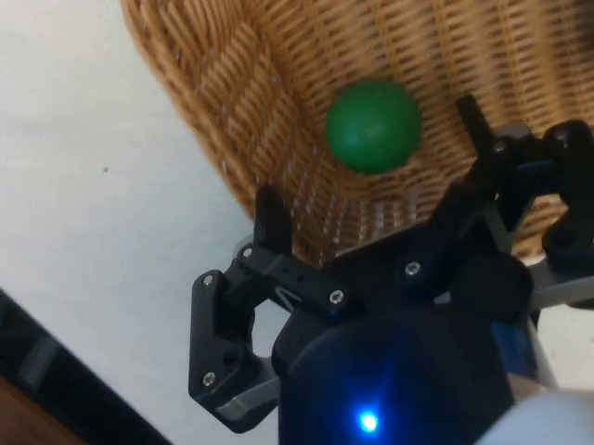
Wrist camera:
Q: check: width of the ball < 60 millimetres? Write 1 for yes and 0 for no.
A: 1
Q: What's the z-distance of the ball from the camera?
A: Roughly 249 millimetres from the viewpoint.
